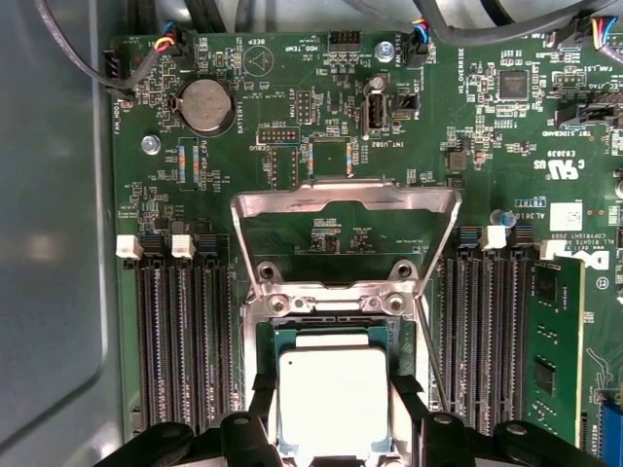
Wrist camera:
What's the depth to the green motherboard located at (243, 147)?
15.5 cm.
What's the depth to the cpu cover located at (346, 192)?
15.4 cm.
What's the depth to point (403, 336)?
15.8 cm.
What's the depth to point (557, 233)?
15.6 cm.
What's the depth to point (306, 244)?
15.7 cm.
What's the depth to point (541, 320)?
14.3 cm.
